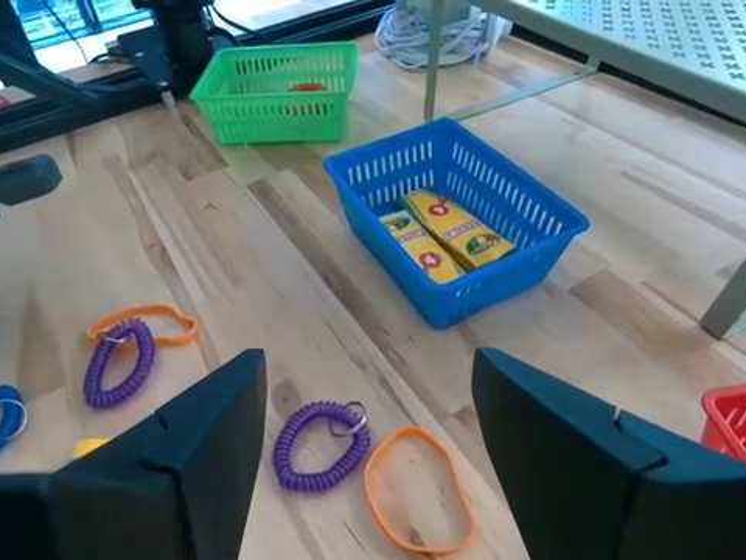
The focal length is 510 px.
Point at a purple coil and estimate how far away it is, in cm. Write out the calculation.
Location: (101, 399)
Edges: (105, 407), (137, 319)
Size in pixels = sqrt((137 - 105)^2 + (407 - 319)^2) = 94 px
Real size ≈ 5.9 cm
Distance from the camera = focal length * real size / size in pixels = 510 * 5.9 / 94 = 32.0 cm
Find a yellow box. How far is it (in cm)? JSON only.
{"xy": [474, 243], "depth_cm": 35.2}
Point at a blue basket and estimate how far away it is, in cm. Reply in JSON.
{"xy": [434, 157], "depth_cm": 40.6}
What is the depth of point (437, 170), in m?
0.412
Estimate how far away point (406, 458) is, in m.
0.269
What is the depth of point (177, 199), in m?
0.453
